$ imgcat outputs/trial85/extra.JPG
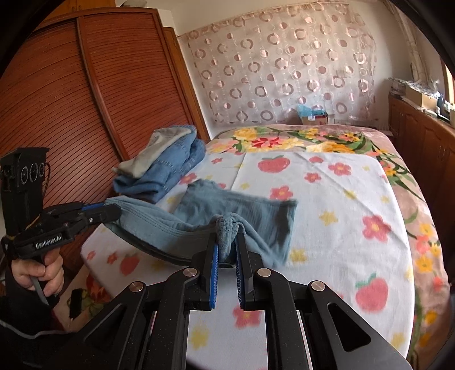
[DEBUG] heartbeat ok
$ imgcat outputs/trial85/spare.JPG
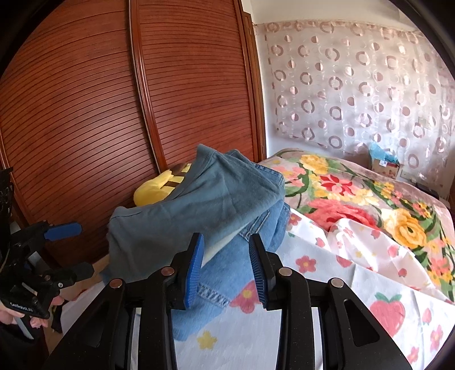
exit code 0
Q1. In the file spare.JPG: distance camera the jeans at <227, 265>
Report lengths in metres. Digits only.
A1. 0.18

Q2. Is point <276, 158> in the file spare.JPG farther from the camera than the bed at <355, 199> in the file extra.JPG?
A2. Yes

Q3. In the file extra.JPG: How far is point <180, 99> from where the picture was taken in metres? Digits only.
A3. 1.26

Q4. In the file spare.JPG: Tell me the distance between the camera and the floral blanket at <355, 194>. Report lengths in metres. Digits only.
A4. 0.79

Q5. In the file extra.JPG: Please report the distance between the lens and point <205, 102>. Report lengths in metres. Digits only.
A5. 2.22

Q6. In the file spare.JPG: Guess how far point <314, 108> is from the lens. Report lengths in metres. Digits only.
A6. 1.58

